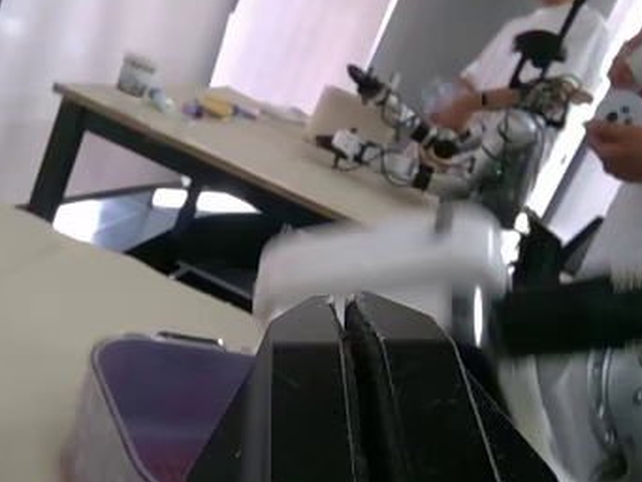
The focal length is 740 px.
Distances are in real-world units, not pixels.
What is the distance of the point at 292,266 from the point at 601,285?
0.056 meters

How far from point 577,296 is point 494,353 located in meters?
0.018

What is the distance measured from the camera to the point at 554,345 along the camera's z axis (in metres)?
0.137

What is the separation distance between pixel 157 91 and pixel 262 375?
157.0 centimetres

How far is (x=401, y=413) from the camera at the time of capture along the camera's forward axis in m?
0.065

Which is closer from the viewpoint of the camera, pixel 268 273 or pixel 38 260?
pixel 268 273

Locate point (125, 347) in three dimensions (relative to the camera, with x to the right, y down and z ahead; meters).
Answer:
(-0.108, 0.058, 0.399)

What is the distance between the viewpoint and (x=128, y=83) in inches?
60.88

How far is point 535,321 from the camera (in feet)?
0.452

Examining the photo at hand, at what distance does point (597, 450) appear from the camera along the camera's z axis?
252 mm

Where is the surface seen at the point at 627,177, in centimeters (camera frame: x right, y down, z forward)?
(39.9, -8.2, 99.1)

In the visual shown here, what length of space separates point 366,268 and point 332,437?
0.254 ft

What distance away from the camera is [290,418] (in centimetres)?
6.4

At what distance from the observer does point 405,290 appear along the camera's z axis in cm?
13.7

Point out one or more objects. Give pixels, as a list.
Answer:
- colander (162, 432)
- table (253, 155)

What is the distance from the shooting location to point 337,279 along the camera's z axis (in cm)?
14.0
